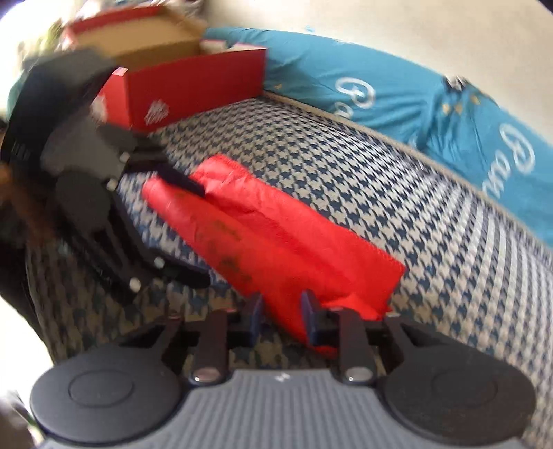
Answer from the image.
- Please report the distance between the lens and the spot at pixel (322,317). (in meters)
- 0.102 m.
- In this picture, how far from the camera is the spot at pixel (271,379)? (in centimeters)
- 5.5 cm.
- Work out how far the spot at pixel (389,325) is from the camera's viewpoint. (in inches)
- 3.2 in.
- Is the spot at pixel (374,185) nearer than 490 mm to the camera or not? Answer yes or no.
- Yes.
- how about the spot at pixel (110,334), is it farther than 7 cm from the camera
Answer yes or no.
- Yes.
